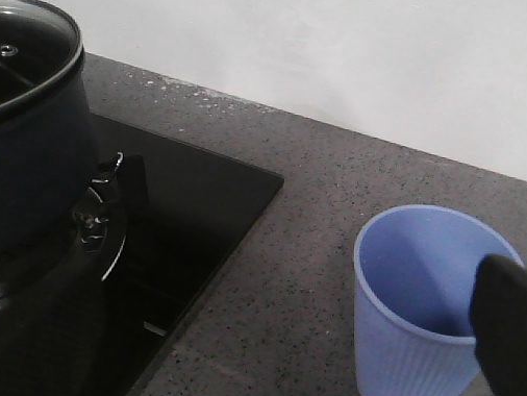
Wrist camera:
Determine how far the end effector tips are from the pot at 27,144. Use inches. 8.2 in.
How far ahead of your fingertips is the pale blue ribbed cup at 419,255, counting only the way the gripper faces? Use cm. 15.6 cm.
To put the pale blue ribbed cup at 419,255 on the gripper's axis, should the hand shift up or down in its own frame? Down.
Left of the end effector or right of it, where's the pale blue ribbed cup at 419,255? Right.
